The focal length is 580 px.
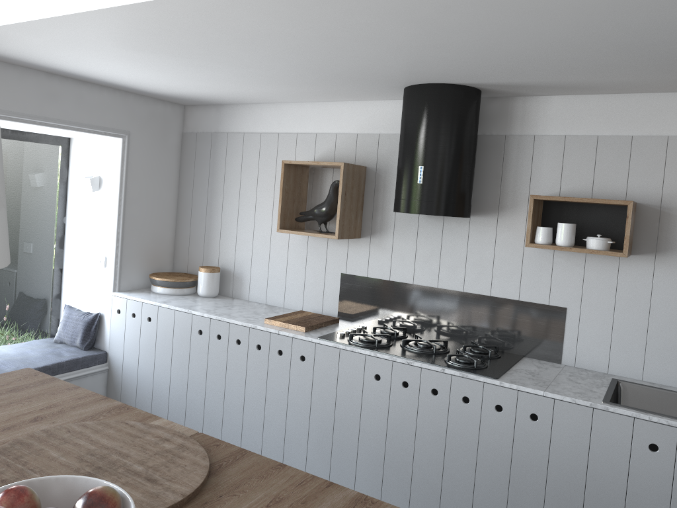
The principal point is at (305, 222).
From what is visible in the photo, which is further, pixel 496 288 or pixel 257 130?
pixel 257 130

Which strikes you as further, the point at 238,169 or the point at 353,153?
the point at 238,169

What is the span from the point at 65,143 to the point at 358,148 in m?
2.22

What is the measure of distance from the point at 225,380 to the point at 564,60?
8.26ft

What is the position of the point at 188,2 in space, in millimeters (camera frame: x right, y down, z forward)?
(-396, -748, 1983)

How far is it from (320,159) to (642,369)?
7.08 ft

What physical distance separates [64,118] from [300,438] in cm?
241

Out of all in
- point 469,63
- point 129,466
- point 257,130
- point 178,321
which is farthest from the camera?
point 257,130

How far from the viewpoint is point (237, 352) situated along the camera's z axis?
349cm

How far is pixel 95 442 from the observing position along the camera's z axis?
170 centimetres

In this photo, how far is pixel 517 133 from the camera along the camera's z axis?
3.18m

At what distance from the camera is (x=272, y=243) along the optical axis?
13.3 feet

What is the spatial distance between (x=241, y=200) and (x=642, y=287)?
8.36ft

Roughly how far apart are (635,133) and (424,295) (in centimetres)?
139

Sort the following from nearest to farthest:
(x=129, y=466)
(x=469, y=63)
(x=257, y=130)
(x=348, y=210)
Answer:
1. (x=129, y=466)
2. (x=469, y=63)
3. (x=348, y=210)
4. (x=257, y=130)

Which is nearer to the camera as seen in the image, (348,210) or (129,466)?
(129,466)

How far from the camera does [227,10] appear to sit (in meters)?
2.05

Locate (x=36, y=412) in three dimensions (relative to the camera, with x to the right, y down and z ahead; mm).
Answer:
(-883, 625, 1924)

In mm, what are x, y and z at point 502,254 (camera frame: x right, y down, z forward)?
(1090, 174, 3214)

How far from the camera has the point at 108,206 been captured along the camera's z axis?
4141 mm

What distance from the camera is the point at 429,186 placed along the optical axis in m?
3.01

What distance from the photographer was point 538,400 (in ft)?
8.44

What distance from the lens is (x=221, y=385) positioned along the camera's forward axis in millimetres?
3557
